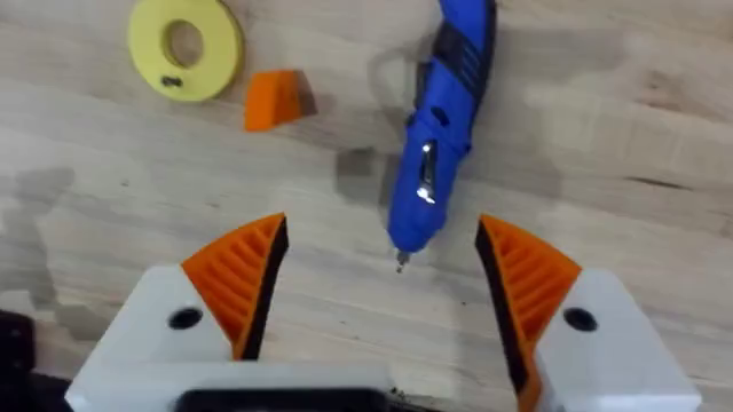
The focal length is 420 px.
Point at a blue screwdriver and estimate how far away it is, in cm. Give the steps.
Location: (454, 74)
Opposite edges: (407, 127), (469, 141)
Apparent span = sqrt((469 - 407)^2 + (141 - 127)^2) = 64 px
Real span ≈ 5.0 cm
Depth = focal length * real span / apparent span = 420 * 5.0 / 64 = 32.8 cm
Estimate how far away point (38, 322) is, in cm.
44.2
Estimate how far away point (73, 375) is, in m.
0.460
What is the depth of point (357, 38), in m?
0.340
